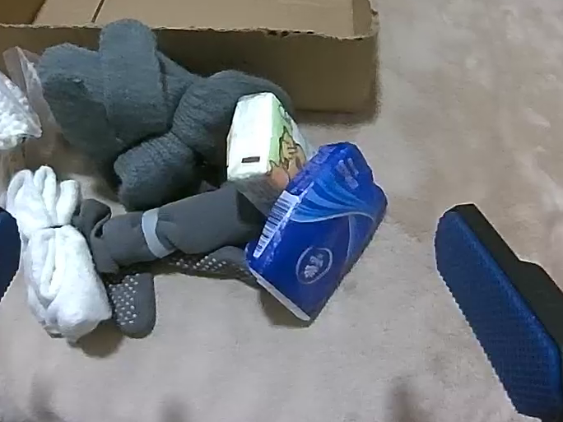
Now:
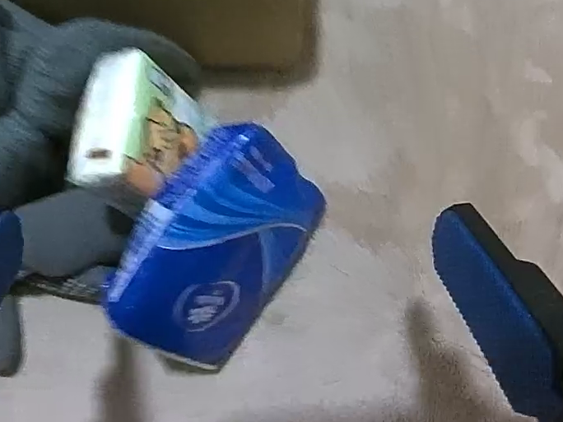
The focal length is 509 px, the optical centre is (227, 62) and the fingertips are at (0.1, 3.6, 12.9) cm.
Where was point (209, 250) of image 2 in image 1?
[320, 224]
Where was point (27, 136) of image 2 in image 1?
[180, 152]
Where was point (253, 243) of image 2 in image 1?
[344, 223]
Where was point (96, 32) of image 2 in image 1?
[237, 80]
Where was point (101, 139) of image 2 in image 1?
[252, 150]
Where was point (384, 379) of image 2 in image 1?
[425, 329]
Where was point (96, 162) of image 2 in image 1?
[249, 165]
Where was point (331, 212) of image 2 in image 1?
[389, 211]
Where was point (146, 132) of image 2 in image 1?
[280, 147]
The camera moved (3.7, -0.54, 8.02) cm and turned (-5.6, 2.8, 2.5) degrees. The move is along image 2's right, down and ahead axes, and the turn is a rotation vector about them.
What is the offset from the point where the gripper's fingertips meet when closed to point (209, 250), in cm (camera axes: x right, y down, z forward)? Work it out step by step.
Same point in image 1: (320, 224)
Lens distortion: too large to triangulate
Depth by eye ≈ 13.7 cm
Right of the camera ≈ -0.5 cm
Down from the camera ≈ 5.3 cm
Offset = (right, down, depth) − fingertips = (-0.5, 5.3, 13.7) − (0.1, 3.6, 12.9) = (-0.6, 1.7, 0.8) cm
Would closing now pinch that exact spot? no
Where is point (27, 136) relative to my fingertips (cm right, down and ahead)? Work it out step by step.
Same point in image 1: (180, 152)
Lens distortion: too large to triangulate
Depth by eye ≈ 17.1 cm
Right of the camera ≈ -7.2 cm
Down from the camera ≈ 2.7 cm
Offset = (right, down, depth) − fingertips = (-7.2, 2.7, 17.1) − (0.1, 3.6, 12.9) = (-7.3, -0.9, 4.2) cm
Would closing now pinch that exact spot? no
